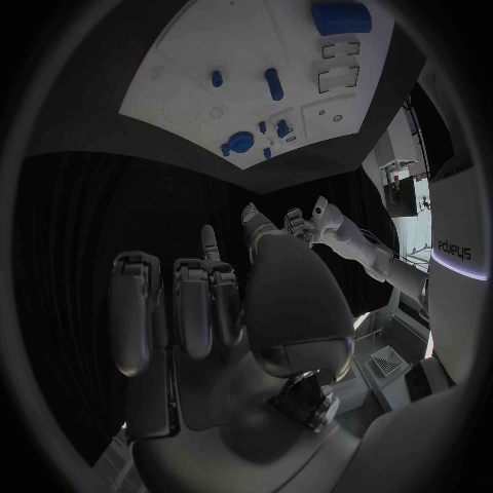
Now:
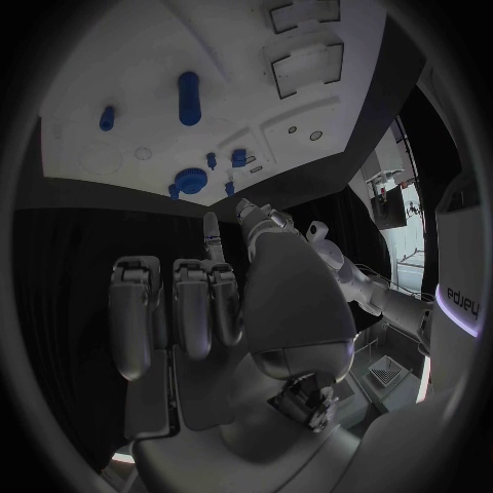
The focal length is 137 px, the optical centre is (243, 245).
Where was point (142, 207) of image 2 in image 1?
[189, 164]
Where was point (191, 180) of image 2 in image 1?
[243, 140]
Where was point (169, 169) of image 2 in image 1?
[228, 131]
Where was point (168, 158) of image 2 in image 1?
[232, 120]
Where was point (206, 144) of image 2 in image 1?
[262, 114]
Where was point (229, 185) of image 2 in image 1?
[267, 150]
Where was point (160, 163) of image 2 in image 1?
[224, 123]
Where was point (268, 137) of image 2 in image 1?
[305, 115]
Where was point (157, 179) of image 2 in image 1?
[215, 137]
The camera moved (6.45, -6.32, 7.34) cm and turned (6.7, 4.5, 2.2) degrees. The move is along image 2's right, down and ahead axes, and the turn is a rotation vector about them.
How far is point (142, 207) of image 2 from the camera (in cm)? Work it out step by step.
Same point in image 1: (189, 164)
Lens distortion: too large to triangulate
Estimated depth: about 28.8 cm
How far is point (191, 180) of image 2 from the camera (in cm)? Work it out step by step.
Same point in image 1: (243, 140)
Lens distortion: too large to triangulate
Estimated depth: about 22.4 cm
